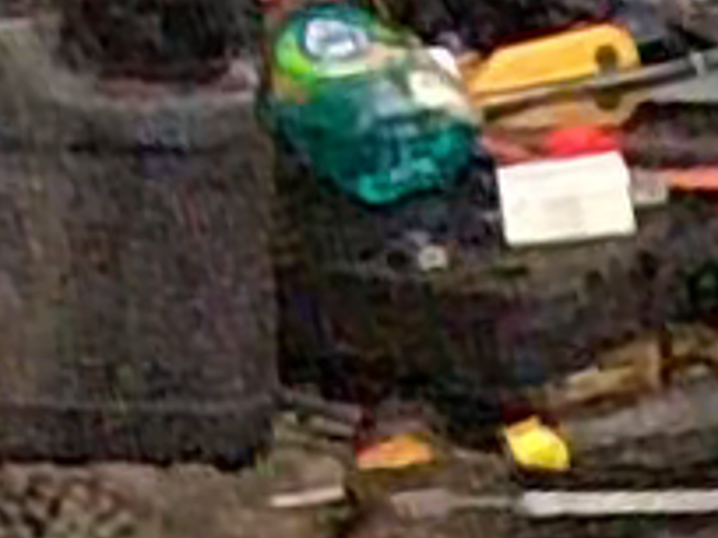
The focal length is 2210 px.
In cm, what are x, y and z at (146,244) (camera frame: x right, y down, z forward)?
(-7.9, -0.9, 81.3)

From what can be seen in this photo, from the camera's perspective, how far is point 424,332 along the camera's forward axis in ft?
2.829

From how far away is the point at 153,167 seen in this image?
79.1 centimetres

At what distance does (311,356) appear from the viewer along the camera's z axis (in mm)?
850

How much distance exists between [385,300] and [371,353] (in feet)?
0.079

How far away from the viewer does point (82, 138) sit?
77.8cm

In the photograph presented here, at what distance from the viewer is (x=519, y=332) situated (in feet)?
2.854

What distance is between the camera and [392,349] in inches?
33.84

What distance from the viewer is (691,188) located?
889 millimetres

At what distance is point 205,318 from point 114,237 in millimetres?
50

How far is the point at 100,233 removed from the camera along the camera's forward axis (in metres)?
0.807

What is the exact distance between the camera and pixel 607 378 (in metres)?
0.846

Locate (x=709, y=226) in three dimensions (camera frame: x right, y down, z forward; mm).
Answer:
(137, -17, 887)

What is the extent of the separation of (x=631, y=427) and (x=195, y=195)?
0.184 m

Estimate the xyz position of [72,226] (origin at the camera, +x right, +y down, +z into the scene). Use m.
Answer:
(-0.105, -0.015, 0.804)

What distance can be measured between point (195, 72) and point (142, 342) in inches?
4.69
